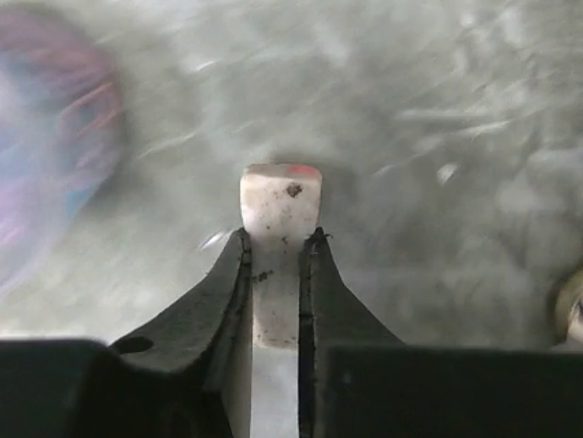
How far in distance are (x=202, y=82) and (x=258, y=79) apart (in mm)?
15

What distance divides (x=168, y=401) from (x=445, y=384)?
0.090 feet

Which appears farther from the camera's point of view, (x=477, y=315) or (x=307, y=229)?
(x=477, y=315)

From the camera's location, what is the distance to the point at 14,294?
0.602 feet

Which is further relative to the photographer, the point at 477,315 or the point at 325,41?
the point at 477,315

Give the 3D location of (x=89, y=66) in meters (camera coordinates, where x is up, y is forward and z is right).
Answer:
(0.040, 0.139, -0.053)

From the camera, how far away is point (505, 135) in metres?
0.147

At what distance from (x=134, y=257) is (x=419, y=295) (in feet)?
0.303

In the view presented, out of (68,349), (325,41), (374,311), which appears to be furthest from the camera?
(374,311)

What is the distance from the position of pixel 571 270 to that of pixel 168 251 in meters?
0.127

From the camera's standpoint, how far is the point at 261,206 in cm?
13.6

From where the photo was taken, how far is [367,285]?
174 millimetres

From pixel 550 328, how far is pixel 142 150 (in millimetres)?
143

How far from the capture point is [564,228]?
16.0cm

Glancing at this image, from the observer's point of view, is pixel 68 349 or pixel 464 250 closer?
pixel 68 349

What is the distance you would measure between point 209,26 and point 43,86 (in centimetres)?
4.5

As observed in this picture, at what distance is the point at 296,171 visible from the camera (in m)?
0.136

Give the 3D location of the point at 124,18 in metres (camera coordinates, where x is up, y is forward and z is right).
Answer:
(0.052, 0.136, -0.043)

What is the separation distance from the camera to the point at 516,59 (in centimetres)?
13.6

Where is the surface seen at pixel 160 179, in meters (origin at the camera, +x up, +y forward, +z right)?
(0.012, 0.159, -0.039)

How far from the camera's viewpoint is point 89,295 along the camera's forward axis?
18.2 cm

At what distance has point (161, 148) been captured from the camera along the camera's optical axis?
15.4cm

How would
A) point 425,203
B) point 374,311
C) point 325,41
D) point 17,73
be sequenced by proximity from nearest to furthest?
point 17,73 < point 325,41 < point 425,203 < point 374,311
